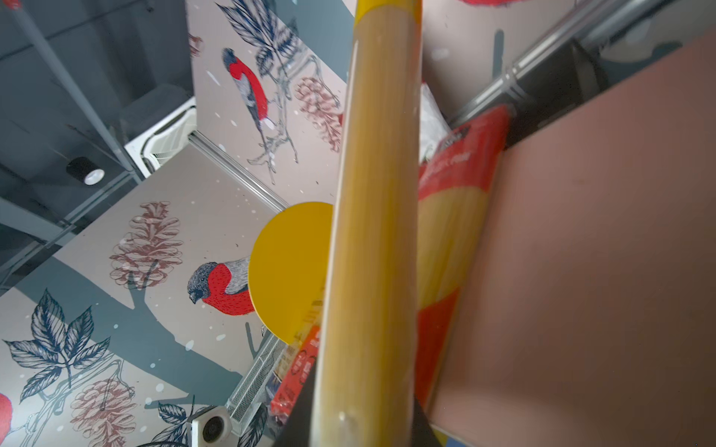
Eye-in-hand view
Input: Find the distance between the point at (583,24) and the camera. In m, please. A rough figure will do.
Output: 0.23 m
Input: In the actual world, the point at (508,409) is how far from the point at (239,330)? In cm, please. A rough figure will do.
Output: 82 cm
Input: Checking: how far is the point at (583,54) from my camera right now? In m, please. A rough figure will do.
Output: 0.24 m
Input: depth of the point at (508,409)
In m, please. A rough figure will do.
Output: 0.10 m
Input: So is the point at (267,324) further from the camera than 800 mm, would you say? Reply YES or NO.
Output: NO
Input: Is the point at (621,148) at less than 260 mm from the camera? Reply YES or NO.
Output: YES
